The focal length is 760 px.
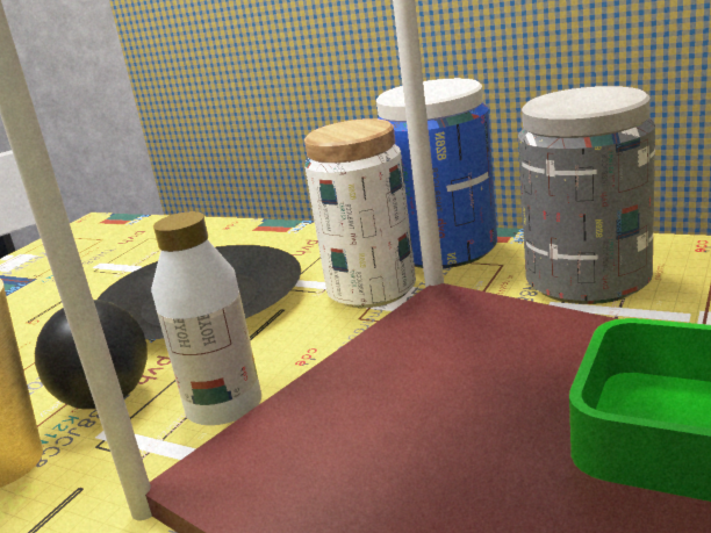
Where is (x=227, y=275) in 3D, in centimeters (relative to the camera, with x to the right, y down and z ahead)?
(-7.5, 0.5, 44.1)

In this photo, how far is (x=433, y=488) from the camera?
0.36 meters

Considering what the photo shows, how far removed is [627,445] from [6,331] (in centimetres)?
32.6

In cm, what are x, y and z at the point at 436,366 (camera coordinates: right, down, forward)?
(4.8, 6.0, 46.3)

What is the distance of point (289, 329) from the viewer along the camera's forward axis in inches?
22.24

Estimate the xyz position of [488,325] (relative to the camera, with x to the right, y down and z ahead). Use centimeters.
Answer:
(8.6, 3.8, 50.0)

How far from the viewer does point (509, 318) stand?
0.51 m

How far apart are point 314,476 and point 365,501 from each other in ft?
0.11

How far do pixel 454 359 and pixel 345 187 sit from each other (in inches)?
5.79

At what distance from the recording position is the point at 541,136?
0.51 metres

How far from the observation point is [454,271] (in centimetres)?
61.9

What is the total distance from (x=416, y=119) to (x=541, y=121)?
3.17 inches

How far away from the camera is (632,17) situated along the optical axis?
699 millimetres

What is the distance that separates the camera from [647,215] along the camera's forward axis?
520mm

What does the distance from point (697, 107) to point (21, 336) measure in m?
0.62

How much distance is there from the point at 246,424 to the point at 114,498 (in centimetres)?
8.3

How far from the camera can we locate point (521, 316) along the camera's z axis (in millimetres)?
506

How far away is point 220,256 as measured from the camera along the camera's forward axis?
44.5cm
